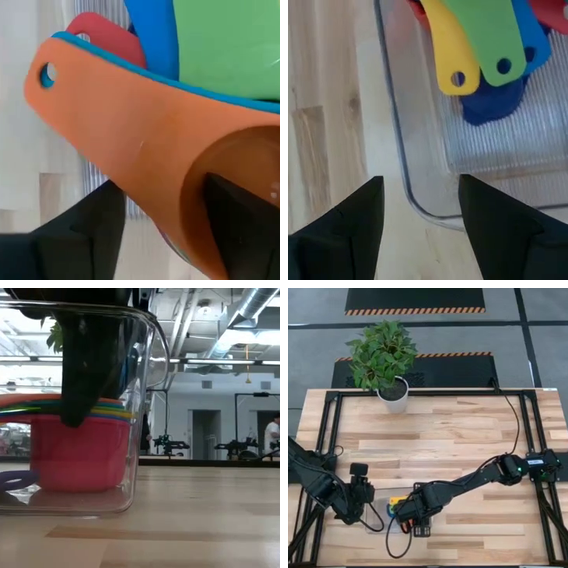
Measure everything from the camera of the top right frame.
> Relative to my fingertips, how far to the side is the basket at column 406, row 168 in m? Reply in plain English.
0.002 m left, more or less.
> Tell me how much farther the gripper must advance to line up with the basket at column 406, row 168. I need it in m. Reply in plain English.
I'd say 0.125 m.
